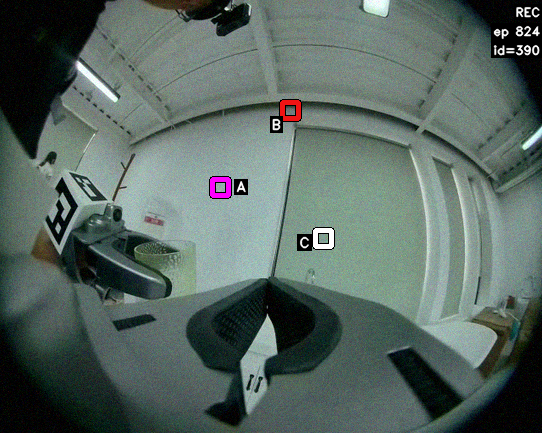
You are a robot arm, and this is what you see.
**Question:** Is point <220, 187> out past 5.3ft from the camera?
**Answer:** No.

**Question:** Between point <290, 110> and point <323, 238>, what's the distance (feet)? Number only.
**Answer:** 5.0

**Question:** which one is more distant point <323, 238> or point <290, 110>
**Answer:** point <290, 110>

